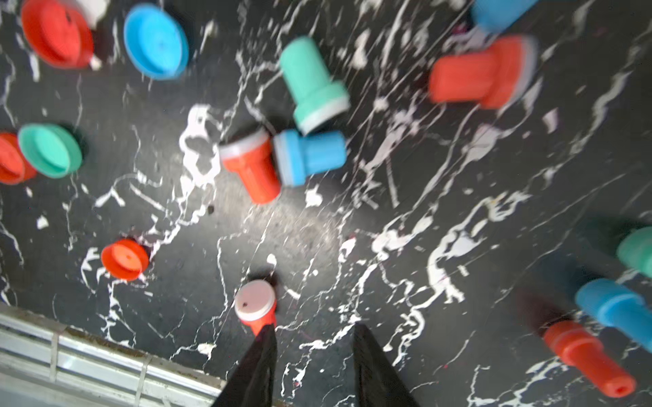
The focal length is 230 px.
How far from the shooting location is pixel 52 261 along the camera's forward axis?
0.163m

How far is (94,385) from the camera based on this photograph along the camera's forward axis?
0.211 metres

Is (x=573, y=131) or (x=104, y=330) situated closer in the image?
(x=573, y=131)

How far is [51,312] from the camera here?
0.594ft

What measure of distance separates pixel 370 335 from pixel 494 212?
0.114 meters

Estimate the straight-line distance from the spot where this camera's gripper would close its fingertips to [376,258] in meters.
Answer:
0.074

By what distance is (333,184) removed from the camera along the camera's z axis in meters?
0.137

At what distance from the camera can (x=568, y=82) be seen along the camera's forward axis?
11.6cm

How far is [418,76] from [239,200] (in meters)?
0.119

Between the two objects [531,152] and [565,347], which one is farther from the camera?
[565,347]

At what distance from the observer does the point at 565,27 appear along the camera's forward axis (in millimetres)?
108

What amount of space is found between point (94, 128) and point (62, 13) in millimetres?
49

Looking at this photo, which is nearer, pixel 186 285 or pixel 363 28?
pixel 363 28

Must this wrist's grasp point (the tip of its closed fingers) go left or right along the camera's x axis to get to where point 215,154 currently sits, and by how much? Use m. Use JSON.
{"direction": "left", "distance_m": 0.059}

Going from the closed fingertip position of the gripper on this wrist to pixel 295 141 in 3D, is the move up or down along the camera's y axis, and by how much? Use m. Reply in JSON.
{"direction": "up", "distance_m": 0.079}

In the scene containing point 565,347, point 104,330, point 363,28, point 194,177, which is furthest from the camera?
point 104,330

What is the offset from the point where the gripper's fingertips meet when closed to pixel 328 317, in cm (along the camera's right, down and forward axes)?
(0.8, 2.9, 8.0)

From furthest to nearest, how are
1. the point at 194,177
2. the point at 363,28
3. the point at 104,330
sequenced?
the point at 104,330, the point at 194,177, the point at 363,28

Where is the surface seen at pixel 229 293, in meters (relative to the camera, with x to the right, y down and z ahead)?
(-0.065, 0.061, 0.169)

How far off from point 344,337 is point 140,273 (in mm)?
156

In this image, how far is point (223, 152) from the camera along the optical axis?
0.353ft

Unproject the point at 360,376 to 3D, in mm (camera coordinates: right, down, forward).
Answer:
(16, 57, 81)

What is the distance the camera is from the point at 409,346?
7.24 inches

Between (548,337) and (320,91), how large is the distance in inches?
9.28

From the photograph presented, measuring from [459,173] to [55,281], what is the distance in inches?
11.39

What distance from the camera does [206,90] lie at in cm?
12.1

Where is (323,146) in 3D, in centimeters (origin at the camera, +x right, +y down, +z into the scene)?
(0.3, -2.7, 11.2)
